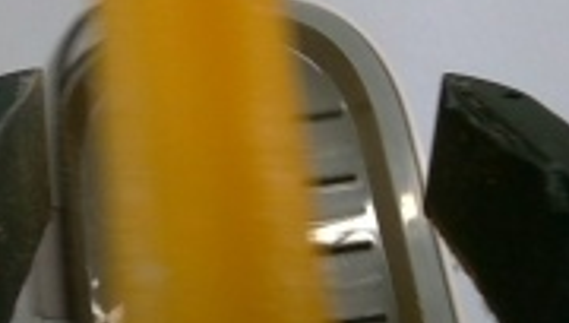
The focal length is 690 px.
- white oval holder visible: Yep
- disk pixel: Disk not found
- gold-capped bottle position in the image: Not found
